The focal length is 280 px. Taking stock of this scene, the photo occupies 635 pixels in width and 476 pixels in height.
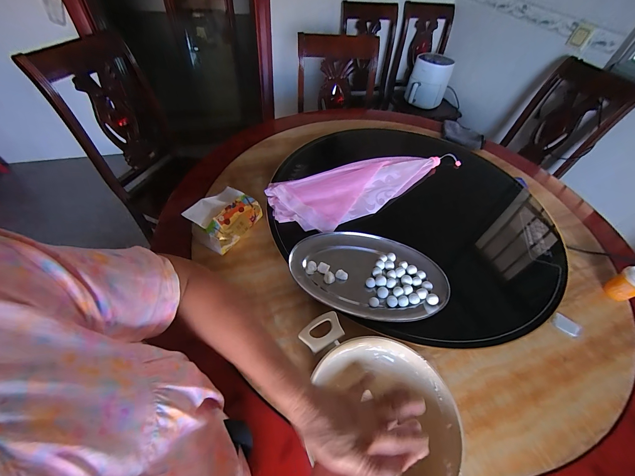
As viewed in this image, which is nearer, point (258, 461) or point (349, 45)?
point (258, 461)

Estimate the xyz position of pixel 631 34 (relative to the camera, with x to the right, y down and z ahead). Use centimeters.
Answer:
(119.4, -77.3, 105.4)

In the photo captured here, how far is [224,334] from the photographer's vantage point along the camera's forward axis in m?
0.314

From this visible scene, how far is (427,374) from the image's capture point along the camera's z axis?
1.469 feet

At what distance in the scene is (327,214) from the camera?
666mm

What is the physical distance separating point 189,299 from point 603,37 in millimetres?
1775

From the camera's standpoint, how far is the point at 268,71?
6.718 feet

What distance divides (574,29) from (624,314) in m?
1.296

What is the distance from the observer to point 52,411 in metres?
0.161

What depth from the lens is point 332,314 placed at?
0.482 m

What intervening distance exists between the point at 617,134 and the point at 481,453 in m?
1.420

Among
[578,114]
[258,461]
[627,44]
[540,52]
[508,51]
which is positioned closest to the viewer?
[258,461]

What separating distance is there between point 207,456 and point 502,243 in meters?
2.160

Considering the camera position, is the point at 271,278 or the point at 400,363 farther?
the point at 271,278

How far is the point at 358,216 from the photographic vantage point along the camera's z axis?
0.700 meters

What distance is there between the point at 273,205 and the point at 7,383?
1.847 ft

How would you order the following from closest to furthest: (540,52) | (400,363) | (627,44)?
(400,363) < (627,44) < (540,52)

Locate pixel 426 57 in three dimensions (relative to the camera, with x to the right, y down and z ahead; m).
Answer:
(0.667, -1.106, 1.698)

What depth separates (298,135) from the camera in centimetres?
100.8

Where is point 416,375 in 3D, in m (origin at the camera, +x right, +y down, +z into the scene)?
(0.167, 0.232, 0.467)

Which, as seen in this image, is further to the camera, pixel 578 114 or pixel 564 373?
pixel 578 114

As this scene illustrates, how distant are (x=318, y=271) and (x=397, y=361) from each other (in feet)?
0.737

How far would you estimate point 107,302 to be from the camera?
0.225 meters
